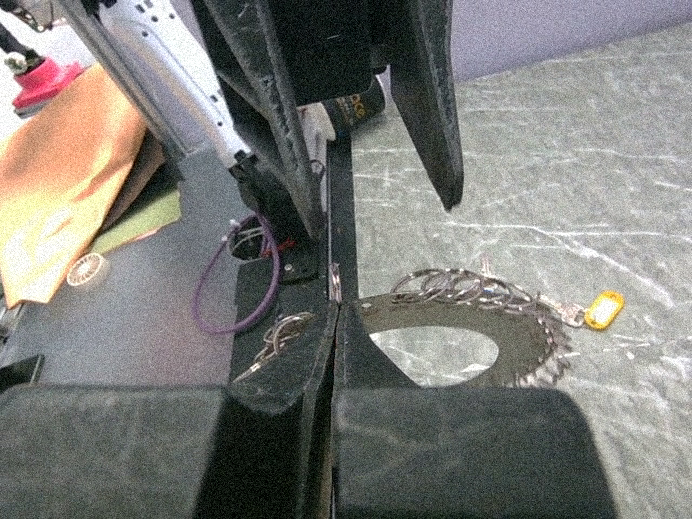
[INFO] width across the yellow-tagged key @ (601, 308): 0.025 metres
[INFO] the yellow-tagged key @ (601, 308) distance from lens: 0.417 metres
